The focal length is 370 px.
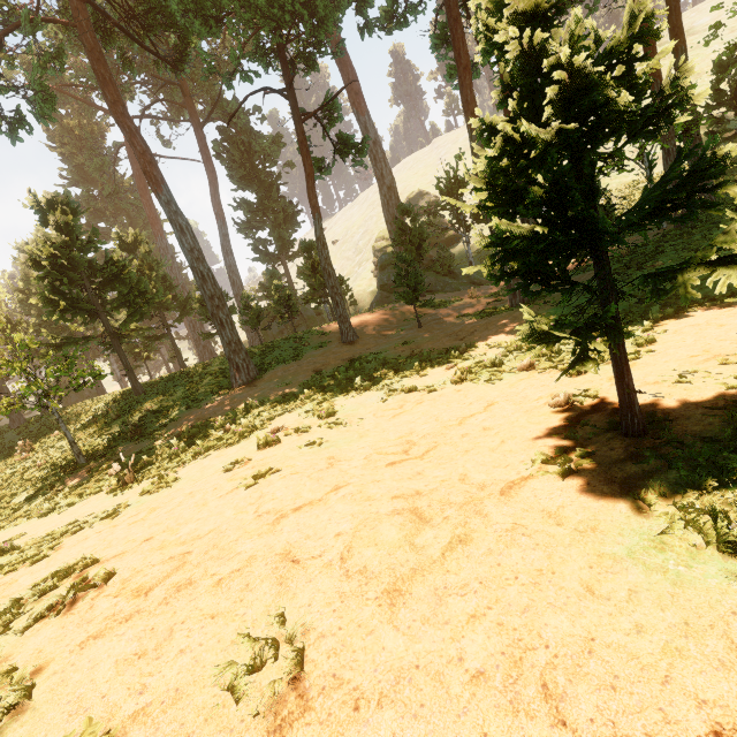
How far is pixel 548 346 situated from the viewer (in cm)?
479

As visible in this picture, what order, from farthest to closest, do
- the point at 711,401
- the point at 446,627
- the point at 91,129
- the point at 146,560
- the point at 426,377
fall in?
the point at 91,129
the point at 426,377
the point at 711,401
the point at 146,560
the point at 446,627

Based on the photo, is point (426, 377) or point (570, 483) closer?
point (570, 483)

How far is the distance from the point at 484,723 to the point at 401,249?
30933mm

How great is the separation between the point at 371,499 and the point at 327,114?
18.4 meters

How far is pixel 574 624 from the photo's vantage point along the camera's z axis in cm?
273

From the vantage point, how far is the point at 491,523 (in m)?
3.99

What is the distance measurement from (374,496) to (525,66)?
5.17m

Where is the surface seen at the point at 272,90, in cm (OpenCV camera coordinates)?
(-421, -1218, 1614)

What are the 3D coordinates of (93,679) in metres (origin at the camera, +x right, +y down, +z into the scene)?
(-2.33, 2.64, 3.12)

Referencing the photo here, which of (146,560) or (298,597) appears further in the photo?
(146,560)

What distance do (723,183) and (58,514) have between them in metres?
15.5

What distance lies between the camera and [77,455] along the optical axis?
46.9 feet

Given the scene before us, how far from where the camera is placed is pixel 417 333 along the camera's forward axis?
1719 centimetres

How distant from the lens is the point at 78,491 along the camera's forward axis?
37.8 feet

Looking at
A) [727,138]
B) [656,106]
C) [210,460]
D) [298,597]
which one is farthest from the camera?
[727,138]

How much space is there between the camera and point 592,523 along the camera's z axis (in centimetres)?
369

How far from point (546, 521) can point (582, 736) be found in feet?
6.45

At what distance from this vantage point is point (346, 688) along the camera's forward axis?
266 centimetres

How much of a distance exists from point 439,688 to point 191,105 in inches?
1694

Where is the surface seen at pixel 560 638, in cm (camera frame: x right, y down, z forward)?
(138, 195, 266)

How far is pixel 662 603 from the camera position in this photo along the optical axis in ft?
8.86
